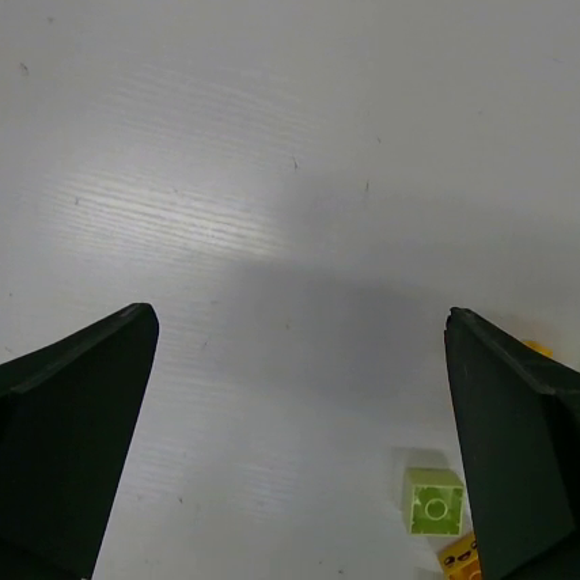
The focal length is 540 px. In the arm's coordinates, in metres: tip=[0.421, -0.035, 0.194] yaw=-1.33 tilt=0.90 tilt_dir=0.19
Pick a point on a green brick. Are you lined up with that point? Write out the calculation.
Green brick: at (432, 491)
Spot straight below the gripper: (285, 291)
Gap right in the picture ≈ 0.087 m
Gap up in the picture ≈ -0.116 m
Picture right, in the arm's axes = (cos(yaw), sin(yaw)) = (cos(-1.33), sin(-1.33)) = (0.238, -0.971)
Picture up, in the arm's axes = (-sin(yaw), cos(yaw)) = (0.971, 0.238)
Move = gap right × picture right + gap up × picture up = 0.087 × (0.238, -0.971) + (-0.116) × (0.971, 0.238) = (-0.092, -0.112) m
New position = tip + move = (0.421, -0.035) + (-0.092, -0.112) = (0.329, -0.147) m
Distance to move = √((-0.092)² + (-0.112)²) = 0.145 m
Lined up (within 0.02 m)? 0.145 ≥ 0.02, so no
